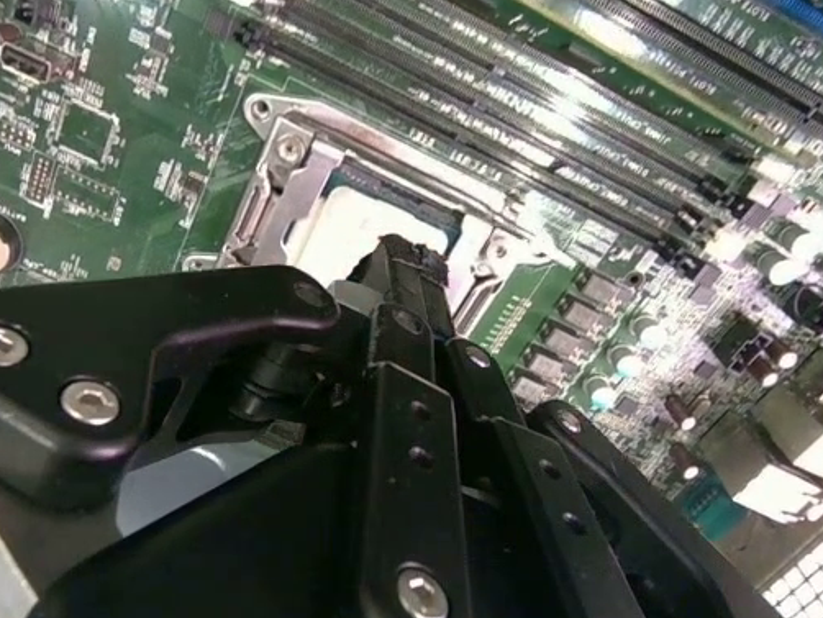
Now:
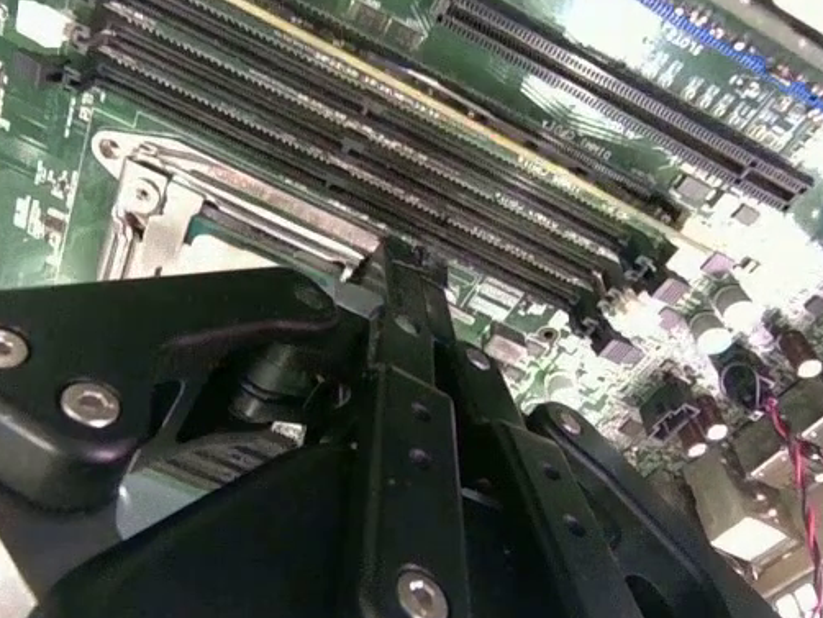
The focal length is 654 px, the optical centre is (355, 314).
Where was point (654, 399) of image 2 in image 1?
[726, 338]
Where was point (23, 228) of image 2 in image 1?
[162, 191]
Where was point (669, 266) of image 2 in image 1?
[746, 202]
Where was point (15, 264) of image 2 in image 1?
[147, 228]
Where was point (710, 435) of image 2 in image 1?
[781, 364]
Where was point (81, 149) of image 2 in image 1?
[230, 113]
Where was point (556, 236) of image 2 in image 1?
[646, 183]
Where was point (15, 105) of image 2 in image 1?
[176, 72]
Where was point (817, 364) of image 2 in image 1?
out of view
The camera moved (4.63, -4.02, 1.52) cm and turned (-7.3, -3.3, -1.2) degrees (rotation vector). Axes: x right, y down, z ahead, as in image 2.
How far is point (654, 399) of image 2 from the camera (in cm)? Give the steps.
Match in image 1: (726, 338)
Lens distortion: small
Corrected for the turn = (726, 338) rotated by (7.3, 3.3, 1.2) degrees = (779, 262)
Disparity in y = 262 - 399 = -137 px
Pixels from centre = 262 - 314 = -52 px
Depth = (focal length * move down - pixels from centre * move ahead) / disparity = (654 * (-4.02) - (-52) * 1.52) / (-137) = (-2629.08 - (-79.04)) / (-137) = -2550.04 / (-137) = 18.6 cm
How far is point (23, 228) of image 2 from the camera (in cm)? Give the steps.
Match in image 1: (162, 191)
Lens distortion: small
Corrected for the turn = (162, 191) rotated by (7.3, 3.3, 1.2) degrees = (200, 101)
Disparity in x = 200 - 23 = 177 px
Pixels from centre = 200 - 355 = -155 px
Depth = (focal length * move right - pixels from centre * move ahead) / disparity = (654 * 4.63 - (-155) * 1.52) / 177 = (3028.02 - (-235.6)) / 177 = 3263.62 / 177 = 18.4 cm
